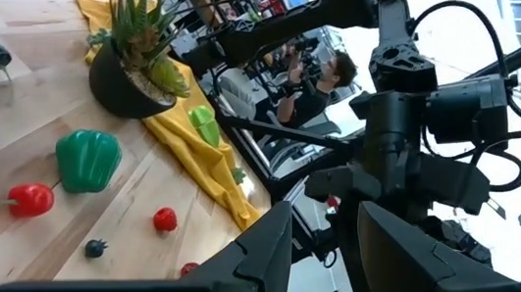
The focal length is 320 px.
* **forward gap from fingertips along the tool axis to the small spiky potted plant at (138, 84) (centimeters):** 26.7
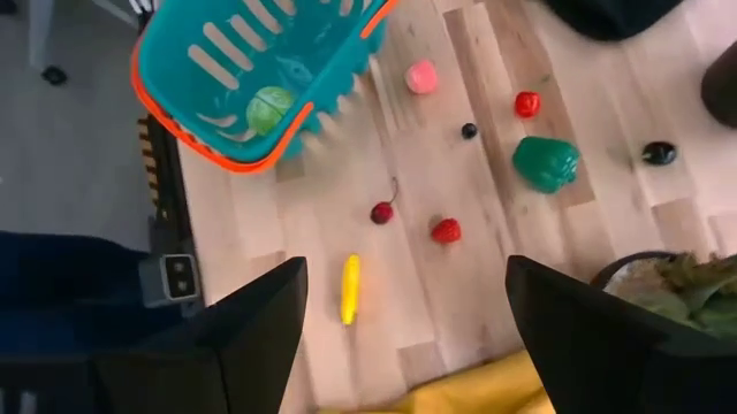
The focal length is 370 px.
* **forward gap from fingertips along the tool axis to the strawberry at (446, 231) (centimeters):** 22.6
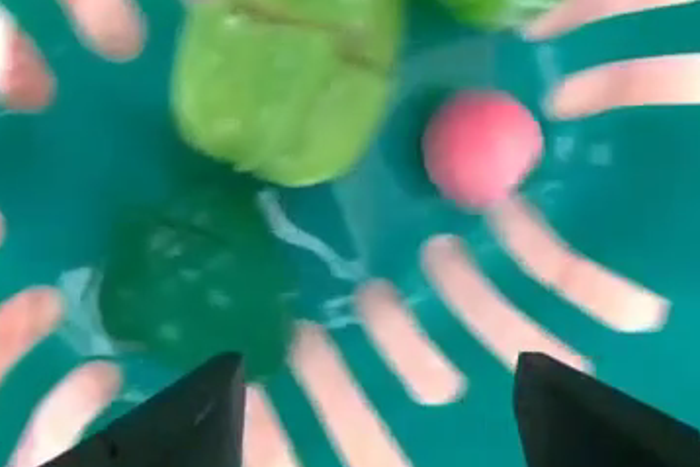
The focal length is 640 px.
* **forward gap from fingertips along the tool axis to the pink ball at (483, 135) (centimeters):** 8.2
